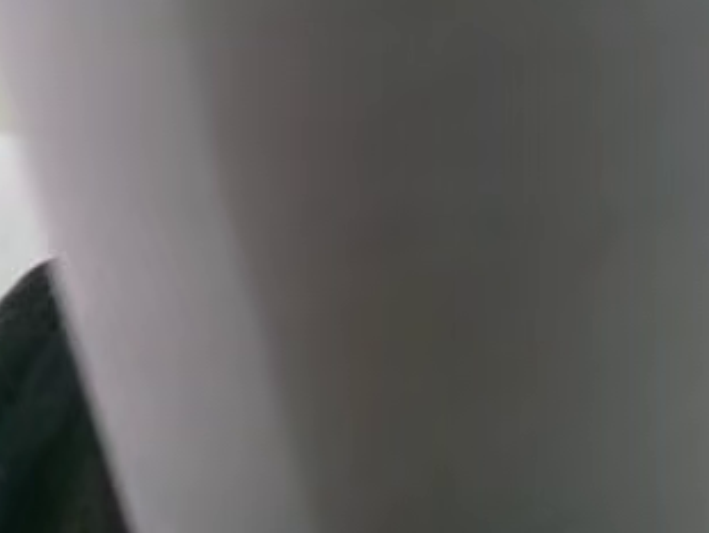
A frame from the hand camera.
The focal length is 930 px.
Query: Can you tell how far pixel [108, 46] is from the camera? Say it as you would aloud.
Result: six centimetres
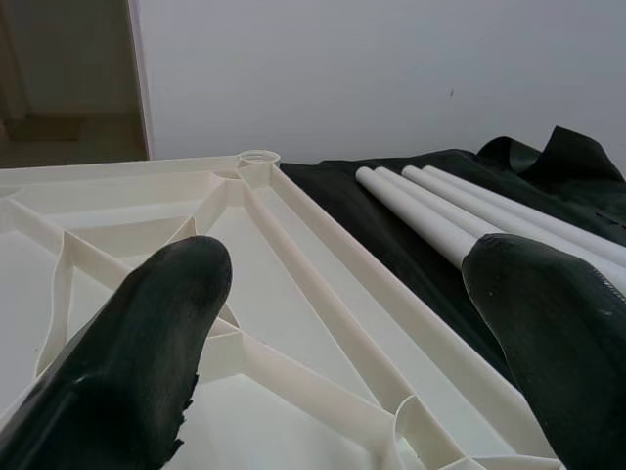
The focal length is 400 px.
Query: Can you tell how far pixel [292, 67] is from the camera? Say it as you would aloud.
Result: fifty-four centimetres
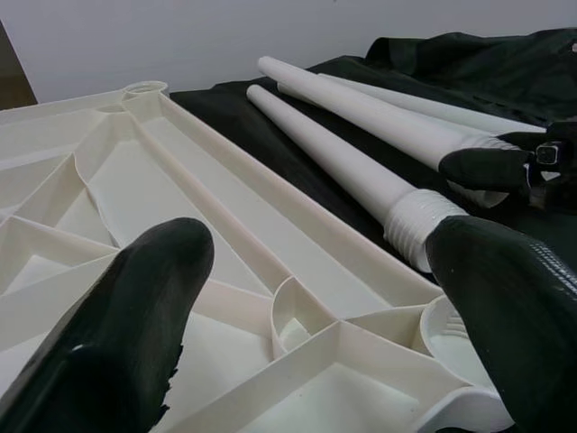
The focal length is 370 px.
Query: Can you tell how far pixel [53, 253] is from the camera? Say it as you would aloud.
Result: twenty-three centimetres
